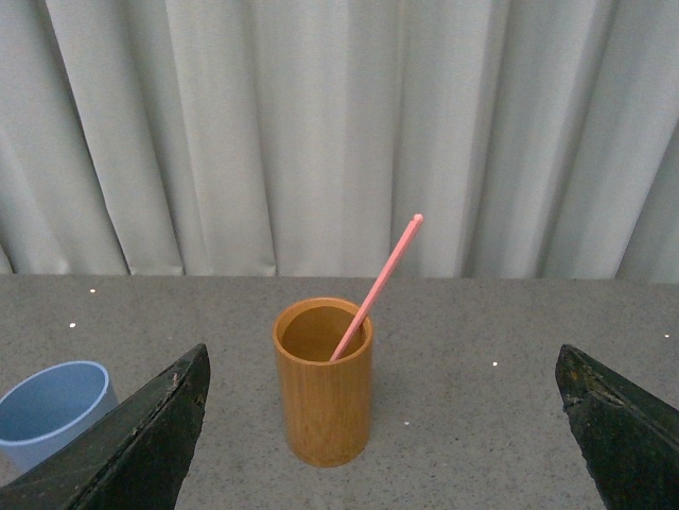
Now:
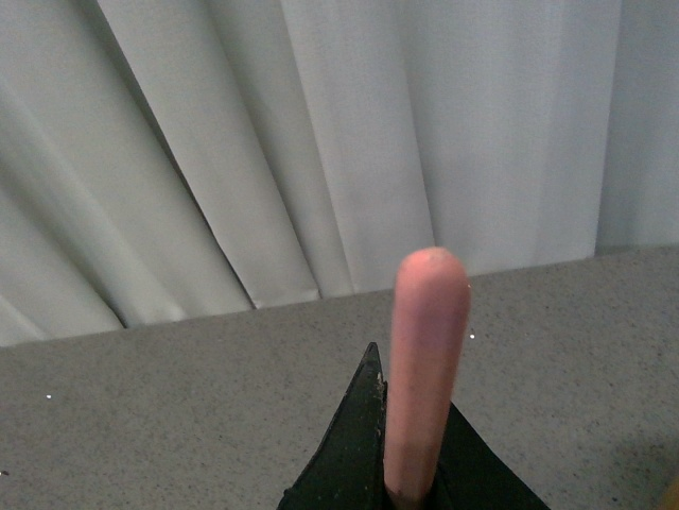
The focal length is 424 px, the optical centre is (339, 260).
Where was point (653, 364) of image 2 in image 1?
[382, 338]
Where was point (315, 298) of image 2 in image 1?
[179, 273]
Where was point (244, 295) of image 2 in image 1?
[123, 262]
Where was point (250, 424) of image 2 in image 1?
[93, 344]
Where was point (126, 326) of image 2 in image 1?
[16, 272]
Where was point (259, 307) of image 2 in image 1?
[133, 273]
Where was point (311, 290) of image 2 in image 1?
[177, 267]
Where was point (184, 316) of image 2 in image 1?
[68, 271]
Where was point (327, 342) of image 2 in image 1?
[174, 301]
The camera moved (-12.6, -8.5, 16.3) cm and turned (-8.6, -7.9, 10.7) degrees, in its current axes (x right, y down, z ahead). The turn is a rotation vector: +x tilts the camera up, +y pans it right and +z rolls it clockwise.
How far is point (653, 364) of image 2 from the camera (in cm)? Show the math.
Match in image 1: (382, 338)
Lens distortion: small
Corrected for the turn = (382, 338) rotated by (8.6, 7.9, -10.7) degrees = (449, 260)
Shift in x = 449 - 653 = -204 px
Pixels from centre = 449 - 339 = 110 px
Depth = (focal length * move right - pixels from centre * move ahead) / shift = (424 * (-12.6) - 110 * 16.3) / (-204) = (-5342.4 - 1793) / (-204) = -7135.4 / (-204) = 35.0 cm
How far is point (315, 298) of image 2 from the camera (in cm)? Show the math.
Match in image 1: (179, 273)
Lens distortion: small
Corrected for the turn = (179, 273) rotated by (8.6, 7.9, -10.7) degrees = (242, 233)
Shift in x = 242 - 315 = -73 px
Pixels from centre = 242 - 339 = -97 px
Depth = (focal length * move right - pixels from centre * move ahead) / shift = (424 * (-12.6) - (-97) * 16.3) / (-73) = (-5342.4 - (-1581.1)) / (-73) = -3761.3 / (-73) = 51.5 cm
